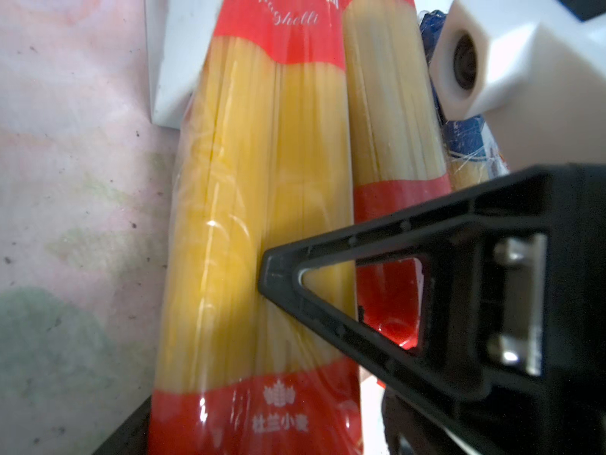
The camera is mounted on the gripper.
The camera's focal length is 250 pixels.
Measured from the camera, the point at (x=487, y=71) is 81 millimetres away.
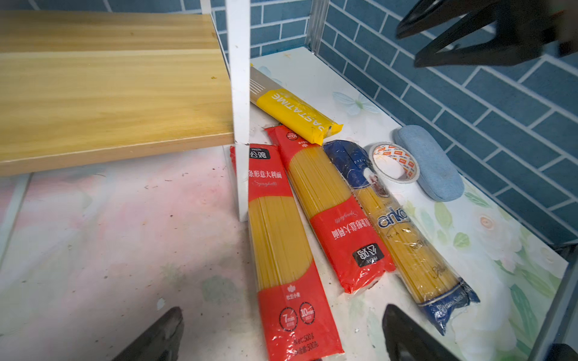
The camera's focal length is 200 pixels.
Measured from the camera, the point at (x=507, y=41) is 143 millimetres away.
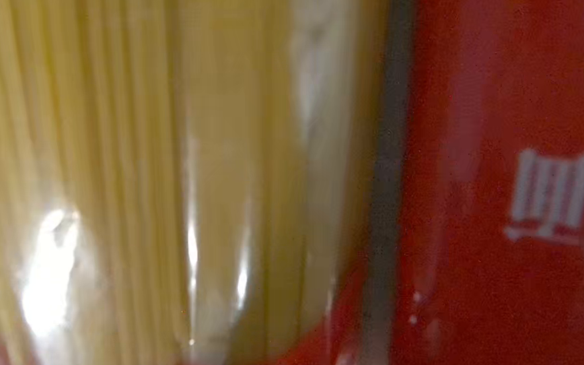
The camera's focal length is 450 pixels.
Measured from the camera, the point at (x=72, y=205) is 74 millimetres away.
